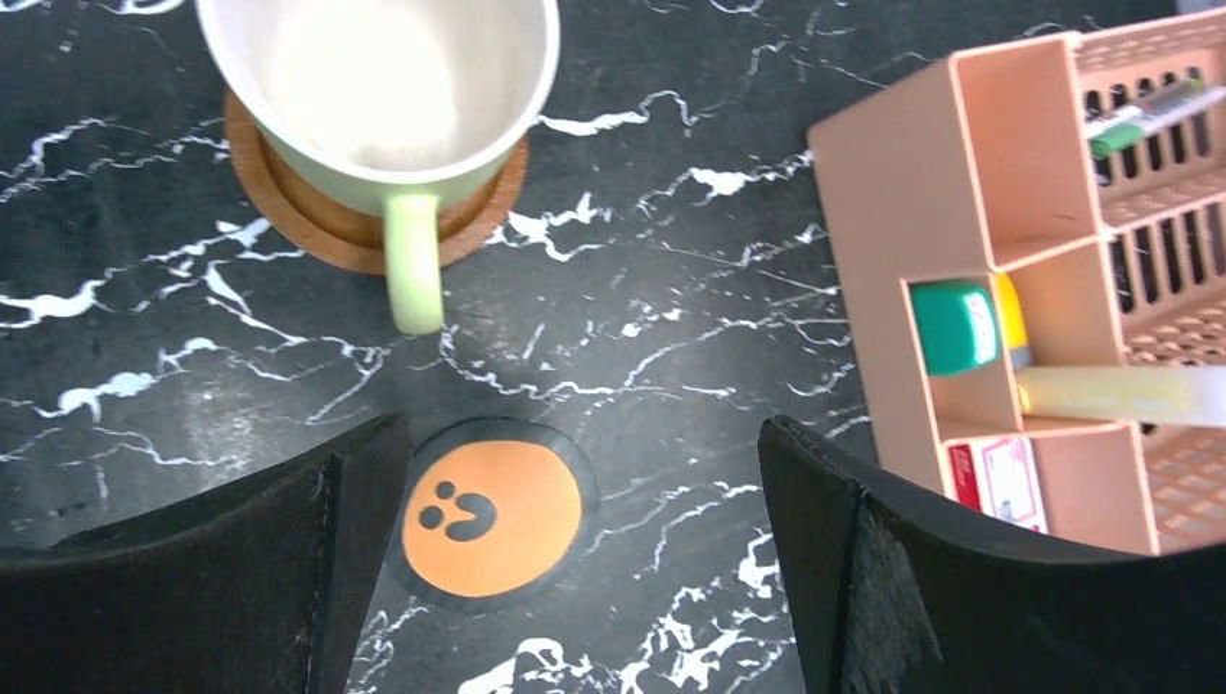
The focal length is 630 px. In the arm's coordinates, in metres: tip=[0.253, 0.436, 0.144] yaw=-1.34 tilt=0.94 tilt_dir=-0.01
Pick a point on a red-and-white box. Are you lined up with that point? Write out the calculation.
Red-and-white box: at (989, 463)
Where the gripper would land if lowered straight down: (502, 402)
Error right in the image ≈ 0.230 m
Error up in the image ≈ -0.032 m
Image right, in the arm's axes = (cos(yaw), sin(yaw)) = (cos(-1.34), sin(-1.34)) = (0.229, -0.973)
Image up, in the arm's axes = (-sin(yaw), cos(yaw)) = (0.973, 0.229)
Move = error right · image right + error up · image up = 0.230 · (0.229, -0.973) + (-0.032) · (0.973, 0.229) = (0.022, -0.231) m
New position = tip + move = (0.253, 0.436) + (0.022, -0.231) = (0.275, 0.205) m
Length of the move = √(0.022² + (-0.231)²) = 0.232 m
Lined up (within 0.02 m)? 0.232 ≥ 0.02, so no
